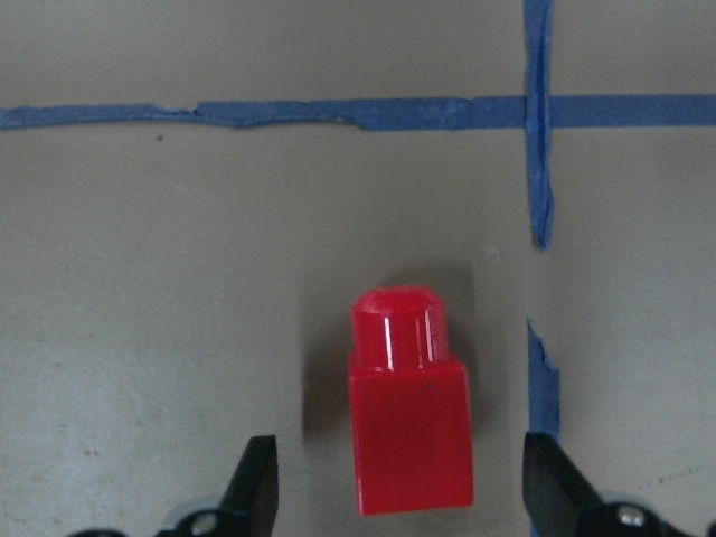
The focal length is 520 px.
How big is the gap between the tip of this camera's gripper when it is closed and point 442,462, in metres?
0.028

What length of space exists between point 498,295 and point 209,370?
0.307ft

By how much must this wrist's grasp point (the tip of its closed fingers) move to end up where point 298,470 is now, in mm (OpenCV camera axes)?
(-32, 6, 5)

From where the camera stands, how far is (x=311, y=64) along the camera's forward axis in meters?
0.157

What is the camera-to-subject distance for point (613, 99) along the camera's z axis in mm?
161

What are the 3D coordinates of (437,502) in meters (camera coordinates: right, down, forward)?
(0.020, 0.061, 0.135)

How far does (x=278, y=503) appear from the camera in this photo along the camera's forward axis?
159 mm

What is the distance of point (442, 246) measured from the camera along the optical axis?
0.162 metres

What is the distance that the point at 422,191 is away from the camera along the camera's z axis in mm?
161

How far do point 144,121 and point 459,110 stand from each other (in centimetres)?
9.6

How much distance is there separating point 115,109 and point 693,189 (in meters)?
0.181

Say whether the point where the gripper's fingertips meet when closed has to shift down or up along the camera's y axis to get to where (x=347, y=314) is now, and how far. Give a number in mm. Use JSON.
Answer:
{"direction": "up", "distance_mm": 44}

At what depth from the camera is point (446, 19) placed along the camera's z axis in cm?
15.8

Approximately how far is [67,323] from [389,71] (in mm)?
126

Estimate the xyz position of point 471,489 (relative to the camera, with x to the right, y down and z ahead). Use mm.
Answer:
(29, 57, 136)

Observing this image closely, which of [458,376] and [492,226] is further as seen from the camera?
[492,226]

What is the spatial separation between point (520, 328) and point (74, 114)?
152 mm

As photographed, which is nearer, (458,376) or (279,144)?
(458,376)

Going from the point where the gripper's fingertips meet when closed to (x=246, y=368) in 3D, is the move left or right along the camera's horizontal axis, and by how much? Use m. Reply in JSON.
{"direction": "left", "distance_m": 0.048}

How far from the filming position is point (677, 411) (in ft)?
0.551

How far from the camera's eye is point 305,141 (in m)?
0.159

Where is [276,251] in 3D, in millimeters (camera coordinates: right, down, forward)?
(-26, -6, 161)

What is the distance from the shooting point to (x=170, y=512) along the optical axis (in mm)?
165

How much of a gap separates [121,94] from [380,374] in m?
0.113

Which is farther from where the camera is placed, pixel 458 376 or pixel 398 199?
pixel 398 199
